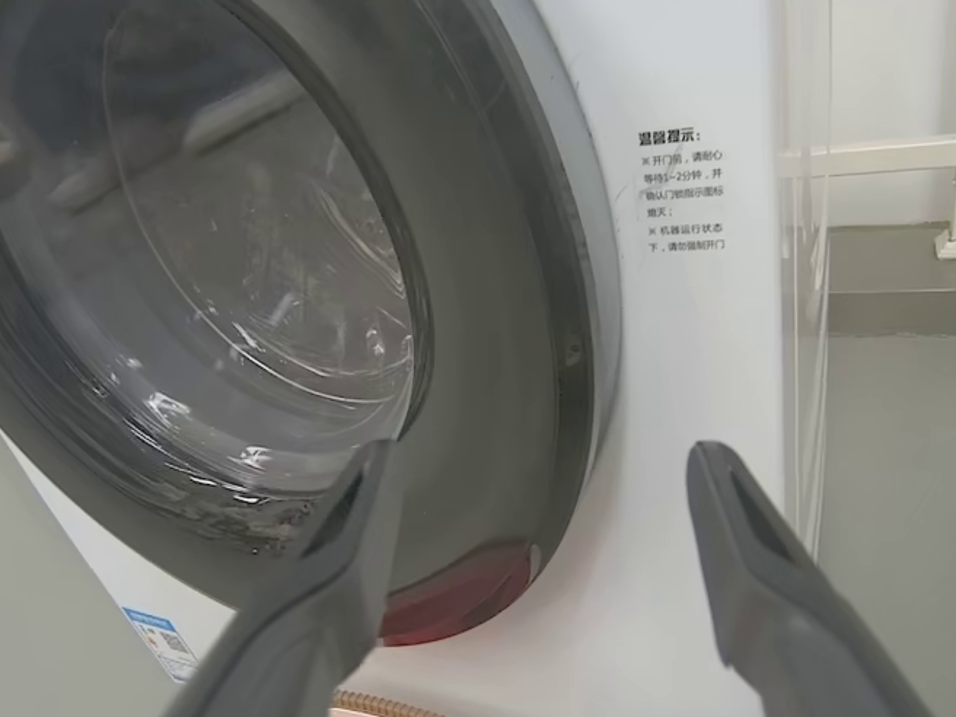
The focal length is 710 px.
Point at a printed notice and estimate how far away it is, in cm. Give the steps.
Pixel: (681, 162)
Edge pixels: (682, 127), (682, 254)
Size in pixels = 254 - 127 = 127 px
True size ~ 4.5 cm
Depth = focal length * true size / size in pixels = 710 * 4.5 / 127 = 25.2 cm
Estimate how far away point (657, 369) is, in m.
0.29
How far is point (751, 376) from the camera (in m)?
0.28
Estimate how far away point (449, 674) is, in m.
0.46
